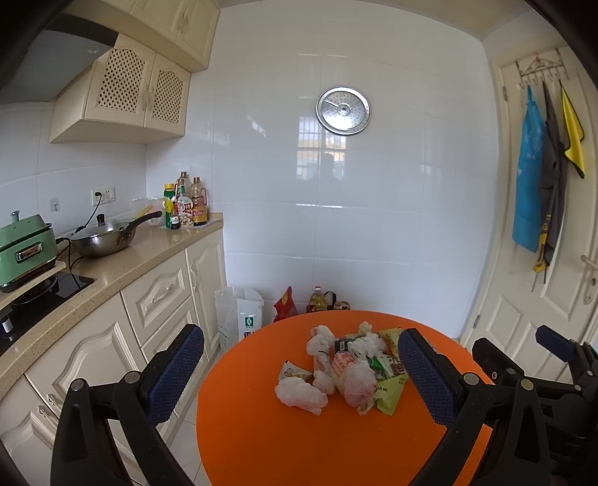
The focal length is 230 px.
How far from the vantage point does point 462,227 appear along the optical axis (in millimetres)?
1051

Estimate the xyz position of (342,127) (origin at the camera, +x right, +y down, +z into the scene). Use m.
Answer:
(0.237, -0.685, 1.125)

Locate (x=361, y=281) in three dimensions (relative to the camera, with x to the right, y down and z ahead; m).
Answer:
(0.376, 0.171, 1.354)

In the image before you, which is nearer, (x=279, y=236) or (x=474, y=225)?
(x=474, y=225)

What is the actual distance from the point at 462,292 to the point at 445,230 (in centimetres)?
41.7

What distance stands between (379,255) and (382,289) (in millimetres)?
215

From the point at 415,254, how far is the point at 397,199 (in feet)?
1.076

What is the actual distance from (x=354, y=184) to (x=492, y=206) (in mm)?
833

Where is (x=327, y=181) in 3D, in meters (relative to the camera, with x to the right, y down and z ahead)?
(0.160, -0.398, 1.248)

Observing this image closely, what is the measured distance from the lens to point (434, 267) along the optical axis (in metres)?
1.173

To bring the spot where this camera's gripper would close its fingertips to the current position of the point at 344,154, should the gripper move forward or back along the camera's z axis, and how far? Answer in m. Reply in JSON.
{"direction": "forward", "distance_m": 1.040}

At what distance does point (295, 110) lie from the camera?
116.4 cm

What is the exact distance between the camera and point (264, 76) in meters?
1.127

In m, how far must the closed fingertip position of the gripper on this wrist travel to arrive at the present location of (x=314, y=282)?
1.343

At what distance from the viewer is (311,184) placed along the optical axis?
128.4 cm

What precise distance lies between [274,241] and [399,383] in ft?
3.856

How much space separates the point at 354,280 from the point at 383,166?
680 millimetres

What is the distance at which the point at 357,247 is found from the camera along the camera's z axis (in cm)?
130.5

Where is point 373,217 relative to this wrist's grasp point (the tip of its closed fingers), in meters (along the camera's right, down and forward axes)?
(0.411, -0.228, 1.094)

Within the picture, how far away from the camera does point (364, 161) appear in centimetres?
114.7

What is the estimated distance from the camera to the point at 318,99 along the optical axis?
1.105 metres

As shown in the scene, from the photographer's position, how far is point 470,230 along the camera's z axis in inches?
40.75

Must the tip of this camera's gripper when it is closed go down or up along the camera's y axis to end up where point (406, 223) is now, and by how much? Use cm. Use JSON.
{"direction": "up", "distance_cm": 19.6}

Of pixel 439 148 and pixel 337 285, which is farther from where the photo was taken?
pixel 337 285
